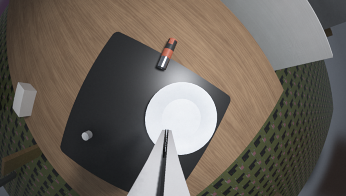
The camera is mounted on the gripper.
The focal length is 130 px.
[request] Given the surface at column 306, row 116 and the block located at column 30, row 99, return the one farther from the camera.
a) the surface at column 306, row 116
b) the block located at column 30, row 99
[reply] a
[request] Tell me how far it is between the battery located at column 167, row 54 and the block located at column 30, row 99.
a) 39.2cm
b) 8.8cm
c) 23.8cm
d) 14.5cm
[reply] a
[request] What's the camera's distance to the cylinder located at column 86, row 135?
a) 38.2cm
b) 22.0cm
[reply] b
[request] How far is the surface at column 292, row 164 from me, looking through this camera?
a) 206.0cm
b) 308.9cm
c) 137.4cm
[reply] c
